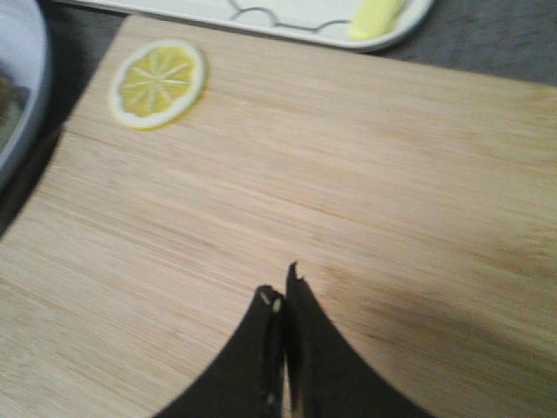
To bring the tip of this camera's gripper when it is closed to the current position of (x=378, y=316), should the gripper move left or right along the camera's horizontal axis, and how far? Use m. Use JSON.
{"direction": "right", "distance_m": 0.041}

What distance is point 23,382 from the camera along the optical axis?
0.211 metres

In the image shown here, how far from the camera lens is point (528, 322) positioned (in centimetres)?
16.9

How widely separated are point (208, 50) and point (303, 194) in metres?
0.107

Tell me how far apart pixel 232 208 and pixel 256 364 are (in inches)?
5.59

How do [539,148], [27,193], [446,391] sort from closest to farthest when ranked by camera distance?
[446,391] < [539,148] < [27,193]

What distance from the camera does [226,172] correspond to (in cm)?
22.2

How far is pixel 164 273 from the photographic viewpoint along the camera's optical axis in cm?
21.2

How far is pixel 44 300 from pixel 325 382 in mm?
200

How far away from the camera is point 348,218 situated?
0.653 ft

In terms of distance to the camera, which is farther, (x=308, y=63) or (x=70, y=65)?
(x=70, y=65)

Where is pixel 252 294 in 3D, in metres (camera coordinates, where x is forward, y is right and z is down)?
(0.199, -0.011, 0.044)

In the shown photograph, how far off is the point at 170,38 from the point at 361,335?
19.6 centimetres

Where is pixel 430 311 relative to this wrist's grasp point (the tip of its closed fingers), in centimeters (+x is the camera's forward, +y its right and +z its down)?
(6.2, 6.1, 1.5)

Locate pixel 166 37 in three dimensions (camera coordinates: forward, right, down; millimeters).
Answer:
(259, -65, -97)

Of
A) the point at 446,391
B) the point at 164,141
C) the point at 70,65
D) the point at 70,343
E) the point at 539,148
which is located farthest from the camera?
the point at 70,65

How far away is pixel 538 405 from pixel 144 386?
16.2 centimetres

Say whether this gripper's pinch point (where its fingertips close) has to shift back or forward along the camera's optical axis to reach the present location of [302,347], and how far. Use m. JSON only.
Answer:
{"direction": "back", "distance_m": 0.035}

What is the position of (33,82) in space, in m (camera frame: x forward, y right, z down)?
(0.286, -0.160, -0.077)

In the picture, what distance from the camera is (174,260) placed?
21.3 centimetres

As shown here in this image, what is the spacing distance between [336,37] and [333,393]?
0.698 feet

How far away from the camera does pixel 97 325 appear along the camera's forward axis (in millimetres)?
212

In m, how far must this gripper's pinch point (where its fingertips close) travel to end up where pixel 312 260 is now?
0.082

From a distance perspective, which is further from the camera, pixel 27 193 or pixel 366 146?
pixel 27 193

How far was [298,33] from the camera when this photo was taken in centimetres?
24.0

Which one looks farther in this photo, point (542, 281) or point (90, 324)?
point (90, 324)

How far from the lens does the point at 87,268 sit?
0.223 metres
